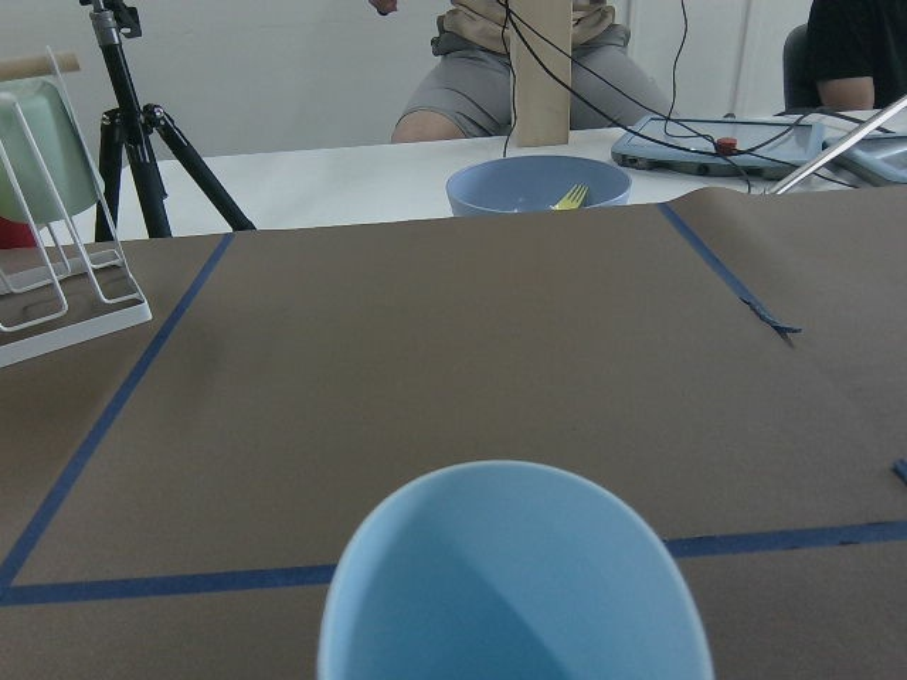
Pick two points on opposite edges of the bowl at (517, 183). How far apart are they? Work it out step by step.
Real size ≈ 19.6 cm
Opposite edges: (446, 188), (629, 177)
Apparent size = sqrt((629 - 446)^2 + (188 - 177)^2) = 183 px
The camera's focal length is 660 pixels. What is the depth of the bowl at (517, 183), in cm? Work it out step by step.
Depth = focal length * real size / apparent size = 660 * 19.6 / 183 = 70.7 cm
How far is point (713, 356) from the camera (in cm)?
39.3
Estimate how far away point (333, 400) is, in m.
0.38
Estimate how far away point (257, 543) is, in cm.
29.1
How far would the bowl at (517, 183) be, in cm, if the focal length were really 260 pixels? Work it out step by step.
Depth = focal length * real size / apparent size = 260 * 19.6 / 183 = 27.8 cm
